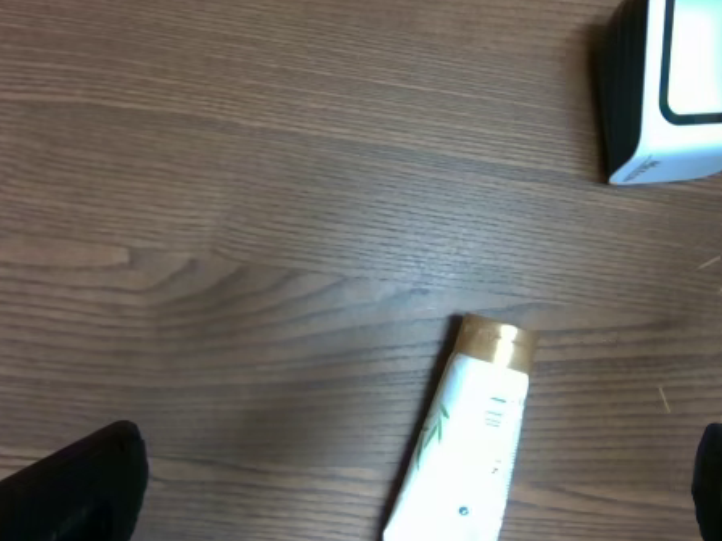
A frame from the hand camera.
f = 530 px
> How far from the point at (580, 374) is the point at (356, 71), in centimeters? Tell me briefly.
Roughly 25.7 centimeters.
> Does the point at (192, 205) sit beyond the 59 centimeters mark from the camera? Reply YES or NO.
NO.
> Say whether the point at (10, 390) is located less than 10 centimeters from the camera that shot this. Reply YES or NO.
NO.
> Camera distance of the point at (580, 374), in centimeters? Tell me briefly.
About 34.6 centimeters from the camera.
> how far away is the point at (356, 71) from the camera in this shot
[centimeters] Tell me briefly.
35.5 centimeters, roughly.
